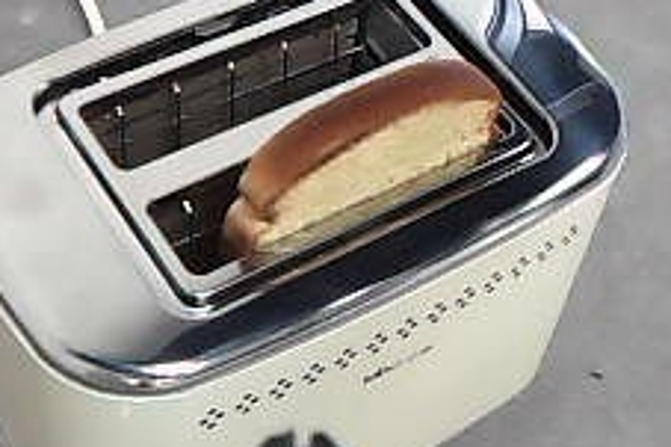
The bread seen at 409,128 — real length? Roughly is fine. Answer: 103 mm
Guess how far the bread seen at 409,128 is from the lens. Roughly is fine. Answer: 451 mm
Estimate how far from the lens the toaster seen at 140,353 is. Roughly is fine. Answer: 427 mm
